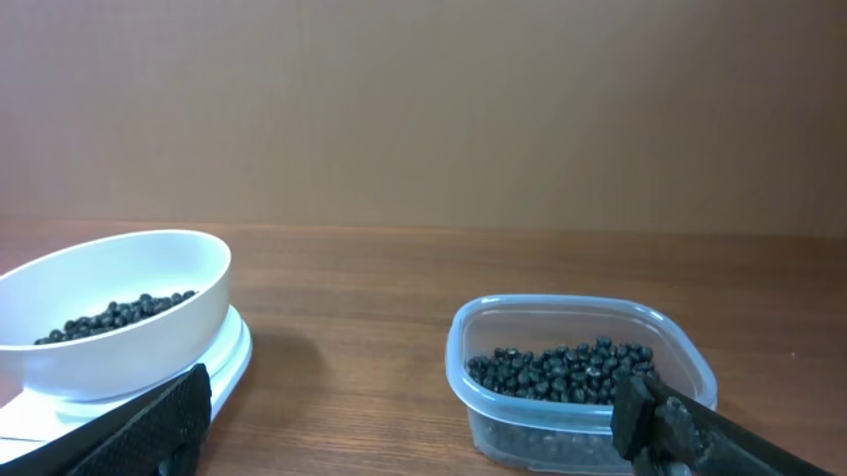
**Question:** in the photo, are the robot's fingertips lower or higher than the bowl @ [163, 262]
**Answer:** Lower.

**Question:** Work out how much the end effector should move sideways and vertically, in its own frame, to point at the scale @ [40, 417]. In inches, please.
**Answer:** 10.4 in left, 6.5 in down.

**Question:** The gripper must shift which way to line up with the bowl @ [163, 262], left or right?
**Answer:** Left.

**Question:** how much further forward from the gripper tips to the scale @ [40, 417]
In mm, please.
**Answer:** 144 mm.

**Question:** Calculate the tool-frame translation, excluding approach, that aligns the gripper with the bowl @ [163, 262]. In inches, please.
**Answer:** 9.3 in left, 4.4 in down.

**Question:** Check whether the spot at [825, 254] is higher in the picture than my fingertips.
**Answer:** Yes.

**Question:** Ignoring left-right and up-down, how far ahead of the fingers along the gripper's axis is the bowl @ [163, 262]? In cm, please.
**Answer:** 27.2 cm.

